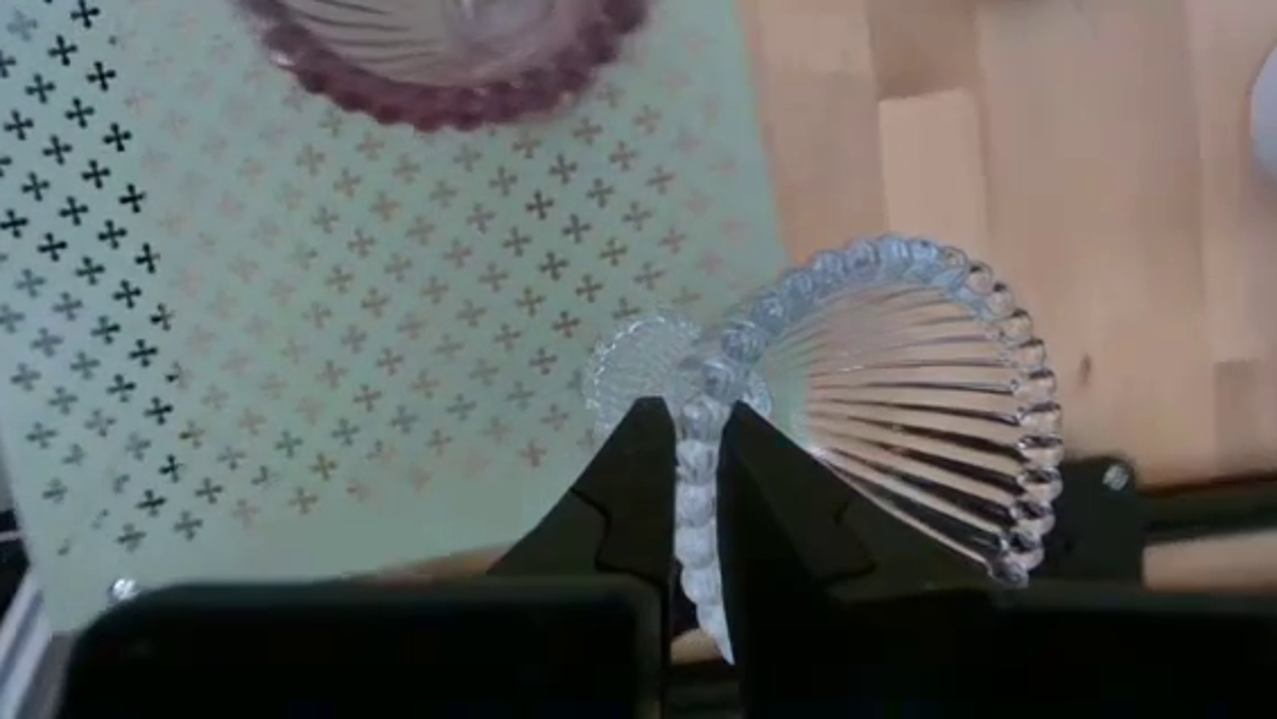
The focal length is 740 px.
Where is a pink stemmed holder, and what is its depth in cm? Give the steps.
Location: (441, 14)
Opposite edges: (247, 18), (645, 18)
Size in pixels = 645 − 247 = 398 px
True size ≈ 10.1 cm
Depth = focal length × true size / size in pixels = 740 × 10.1 / 398 = 18.8 cm
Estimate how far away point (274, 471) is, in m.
0.19
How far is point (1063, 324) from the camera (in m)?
0.33
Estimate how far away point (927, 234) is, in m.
0.33
